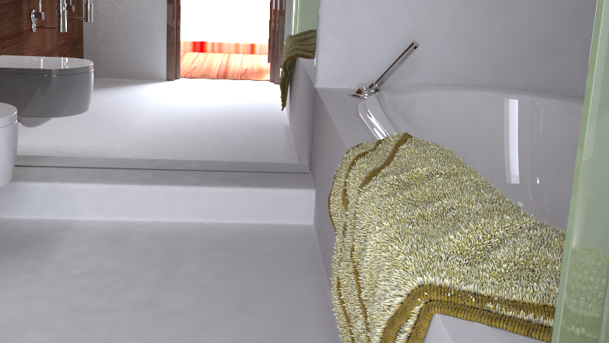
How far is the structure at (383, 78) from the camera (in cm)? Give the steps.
Opposite edges: (356, 97), (418, 44)
True size ≈ 27.6 cm
Size in pixels = √((418 - 356)² + (97 - 44)²) = 82 px
Focal length ≈ 650 px
Depth = focal length · true size / size in pixels = 650 · 27.6 / 82 = 218.8 cm
